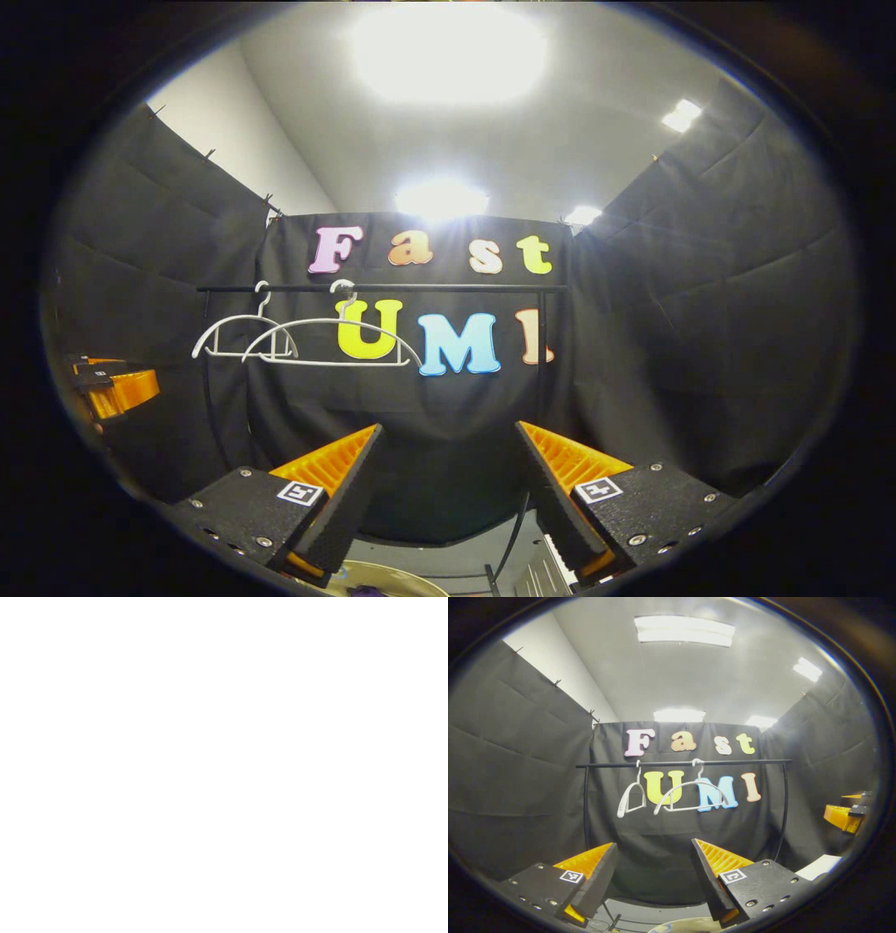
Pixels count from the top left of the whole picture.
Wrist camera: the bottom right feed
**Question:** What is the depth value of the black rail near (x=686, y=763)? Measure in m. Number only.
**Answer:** 0.58

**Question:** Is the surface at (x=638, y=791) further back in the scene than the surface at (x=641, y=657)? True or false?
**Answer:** False.

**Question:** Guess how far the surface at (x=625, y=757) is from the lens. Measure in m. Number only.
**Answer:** 1.37

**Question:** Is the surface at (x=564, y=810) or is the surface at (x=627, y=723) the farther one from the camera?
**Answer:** surface at (x=627, y=723)

